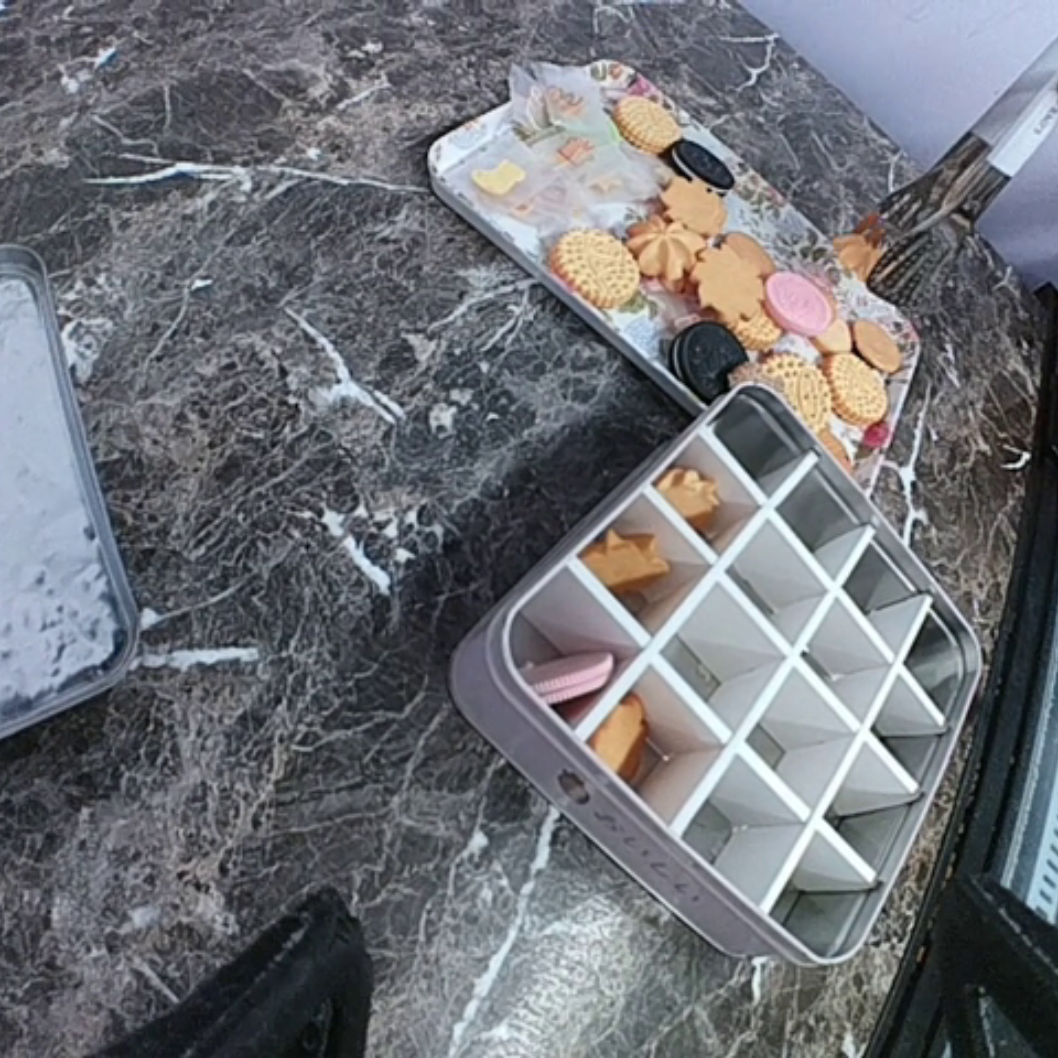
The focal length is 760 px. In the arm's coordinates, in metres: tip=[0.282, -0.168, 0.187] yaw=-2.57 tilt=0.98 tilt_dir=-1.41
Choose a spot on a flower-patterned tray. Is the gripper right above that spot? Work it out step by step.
Flower-patterned tray: pixel (640, 325)
Going straight down, the gripper lands at: (393, 888)
Error right in the image ~ 0.094 m
Error up in the image ~ 0.266 m
Image right, in the arm's axes = (cos(yaw), sin(yaw)) = (cos(-2.57), sin(-2.57)) = (-0.841, -0.541)
Image up, in the arm's axes = (-sin(yaw), cos(yaw)) = (0.541, -0.841)
Move = error right * image right + error up * image up = 0.094 * (-0.841, -0.541) + 0.266 * (0.541, -0.841) = (0.065, -0.275) m
Target = tip + move = (0.282, -0.168) + (0.065, -0.275) = (0.347, -0.443) m
Length of the move = sqrt(0.065**2 + (-0.275)**2) = 0.283 m
Lined up (within 0.02 m)? 0.283 >= 0.02, so no
